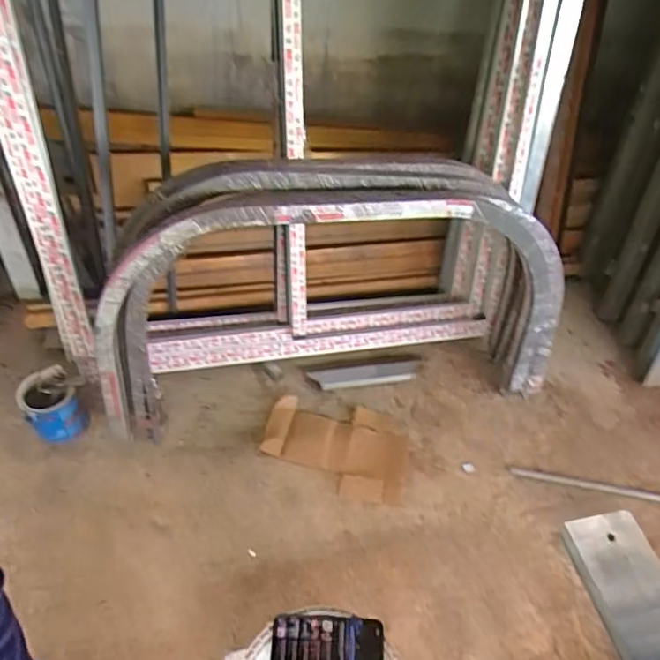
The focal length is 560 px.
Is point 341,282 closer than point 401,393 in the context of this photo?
No

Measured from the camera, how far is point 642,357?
77.97 inches

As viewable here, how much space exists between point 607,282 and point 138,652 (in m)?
1.981

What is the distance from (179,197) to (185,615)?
1011 millimetres

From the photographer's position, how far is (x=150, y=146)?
1.965m

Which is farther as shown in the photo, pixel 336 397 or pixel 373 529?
pixel 336 397

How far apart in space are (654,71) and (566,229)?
627mm

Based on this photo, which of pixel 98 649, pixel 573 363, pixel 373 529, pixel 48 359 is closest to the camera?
pixel 98 649

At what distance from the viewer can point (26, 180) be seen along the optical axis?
1365mm

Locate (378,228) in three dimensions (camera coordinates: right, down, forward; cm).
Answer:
(19.3, -39.8, 220.2)

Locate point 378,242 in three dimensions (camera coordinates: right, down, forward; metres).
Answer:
(0.192, -0.350, 2.227)

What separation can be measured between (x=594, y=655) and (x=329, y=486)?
2.544 ft

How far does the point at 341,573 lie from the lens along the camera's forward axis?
1.459 metres

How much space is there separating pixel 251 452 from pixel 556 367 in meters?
1.118

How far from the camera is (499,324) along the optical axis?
76.87 inches

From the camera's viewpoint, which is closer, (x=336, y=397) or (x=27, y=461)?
(x=27, y=461)

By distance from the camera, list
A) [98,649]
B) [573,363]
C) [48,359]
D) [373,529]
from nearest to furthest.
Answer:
[98,649] < [373,529] < [48,359] < [573,363]

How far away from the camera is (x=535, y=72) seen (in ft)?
4.802

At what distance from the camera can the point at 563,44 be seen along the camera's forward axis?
162.1 cm

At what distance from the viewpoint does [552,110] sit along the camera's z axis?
1.820 m

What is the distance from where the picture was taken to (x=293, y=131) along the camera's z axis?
1494mm

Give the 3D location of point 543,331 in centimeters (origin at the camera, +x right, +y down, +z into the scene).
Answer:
(67.5, 0.4, 176.4)

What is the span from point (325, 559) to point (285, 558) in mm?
105
